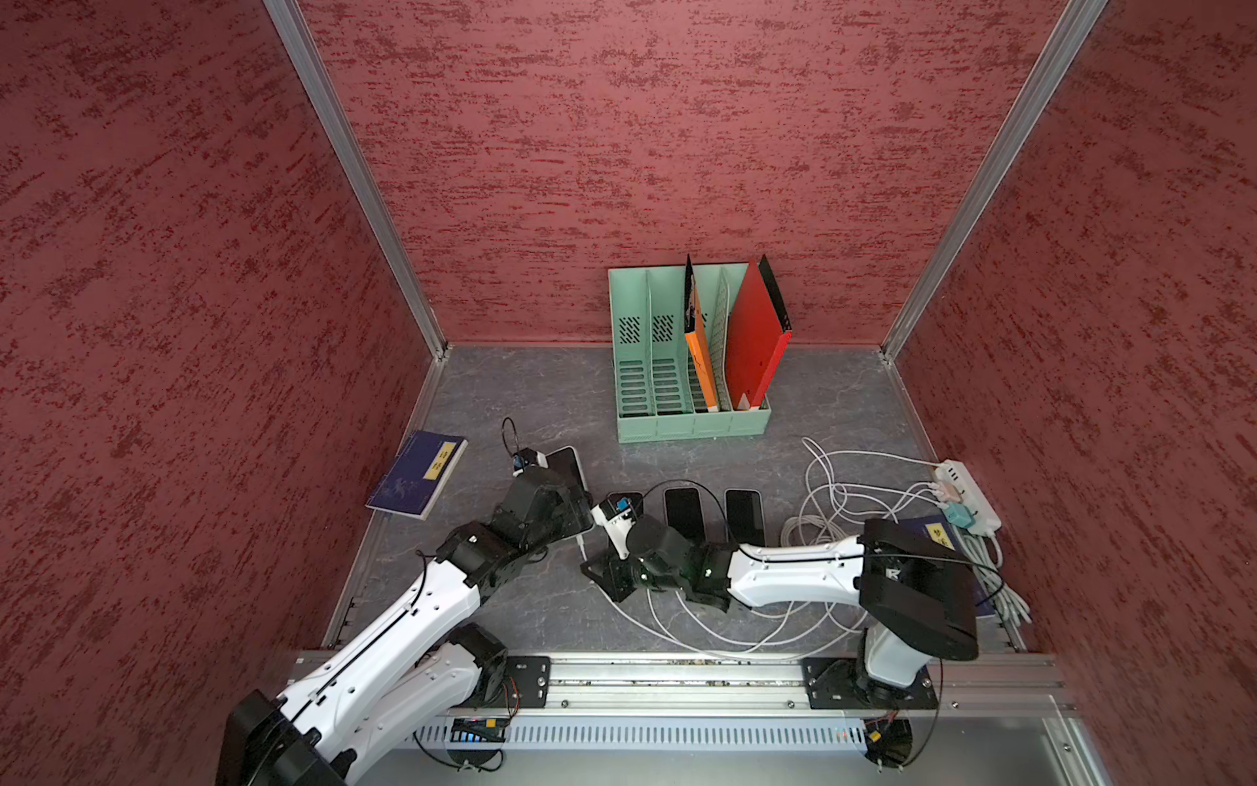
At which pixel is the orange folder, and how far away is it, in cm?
(694, 331), 82.9 cm
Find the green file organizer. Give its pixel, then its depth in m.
(660, 397), 1.128 m
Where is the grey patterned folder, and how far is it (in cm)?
(722, 295), 104.9 cm
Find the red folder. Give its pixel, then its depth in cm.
(755, 361), 92.5 cm
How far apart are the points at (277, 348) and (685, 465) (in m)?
0.743
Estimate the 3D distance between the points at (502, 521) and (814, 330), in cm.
94.5
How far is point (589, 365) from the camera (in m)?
1.192
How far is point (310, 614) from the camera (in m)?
0.809
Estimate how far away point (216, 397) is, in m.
0.621
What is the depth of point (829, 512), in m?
0.934
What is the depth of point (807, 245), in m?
1.039
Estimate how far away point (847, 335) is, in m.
1.251
